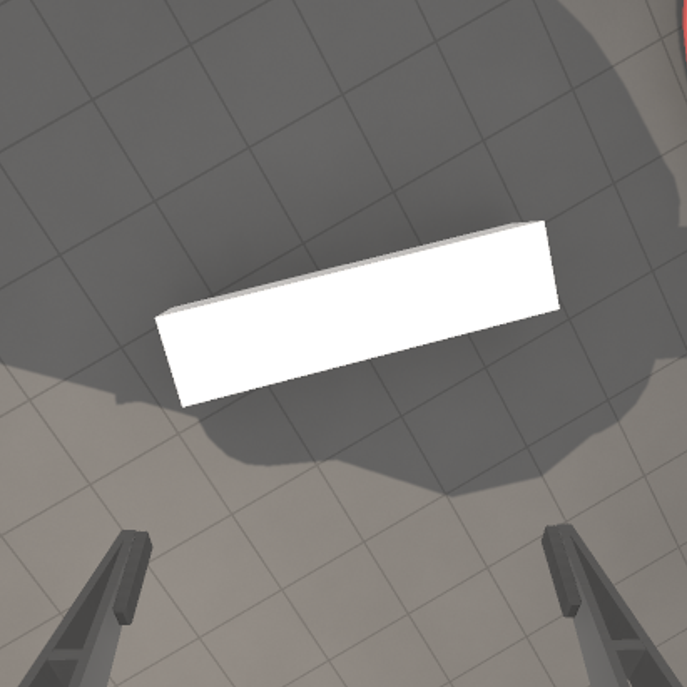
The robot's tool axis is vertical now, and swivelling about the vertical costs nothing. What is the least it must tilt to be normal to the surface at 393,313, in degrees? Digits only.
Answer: 0
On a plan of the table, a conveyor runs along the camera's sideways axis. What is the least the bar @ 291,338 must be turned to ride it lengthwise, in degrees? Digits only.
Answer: 14
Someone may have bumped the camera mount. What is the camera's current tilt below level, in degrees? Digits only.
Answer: 79
